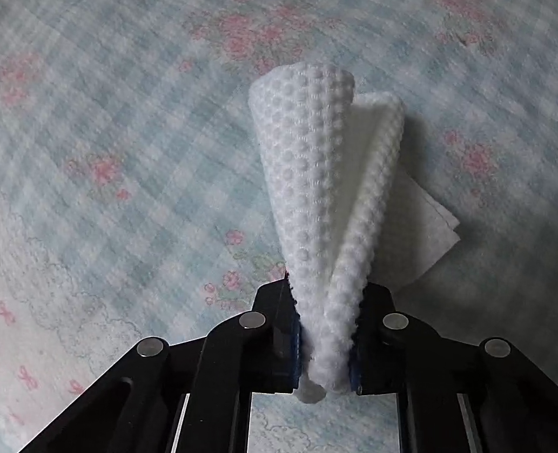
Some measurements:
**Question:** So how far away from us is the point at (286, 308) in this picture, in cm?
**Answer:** 8.6 centimeters

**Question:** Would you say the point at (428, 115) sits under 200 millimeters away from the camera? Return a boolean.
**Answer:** true

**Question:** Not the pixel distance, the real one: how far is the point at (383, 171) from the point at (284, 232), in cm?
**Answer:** 3.6 centimeters

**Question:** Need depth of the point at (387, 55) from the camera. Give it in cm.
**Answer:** 12.8 centimeters

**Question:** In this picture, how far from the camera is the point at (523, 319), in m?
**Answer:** 0.120 meters

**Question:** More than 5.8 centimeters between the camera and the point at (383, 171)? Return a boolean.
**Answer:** true

